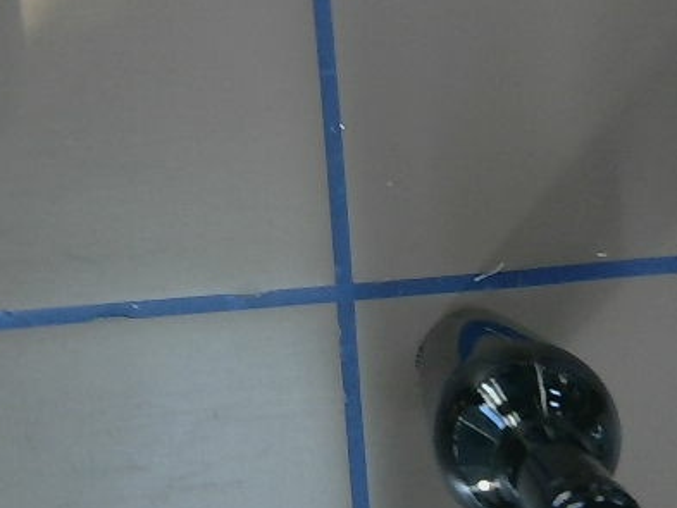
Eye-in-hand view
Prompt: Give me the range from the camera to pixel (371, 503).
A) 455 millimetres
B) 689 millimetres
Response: A

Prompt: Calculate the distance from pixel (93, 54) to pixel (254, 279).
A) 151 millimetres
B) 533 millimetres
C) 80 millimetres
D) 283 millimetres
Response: A

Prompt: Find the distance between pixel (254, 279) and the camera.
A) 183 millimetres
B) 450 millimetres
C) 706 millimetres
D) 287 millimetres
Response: B

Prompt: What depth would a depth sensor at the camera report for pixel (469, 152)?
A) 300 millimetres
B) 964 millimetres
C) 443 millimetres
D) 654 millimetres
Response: C

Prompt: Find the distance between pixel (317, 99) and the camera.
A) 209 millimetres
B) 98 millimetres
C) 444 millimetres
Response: C

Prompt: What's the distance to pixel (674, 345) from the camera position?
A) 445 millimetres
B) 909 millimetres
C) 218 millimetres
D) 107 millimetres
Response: A

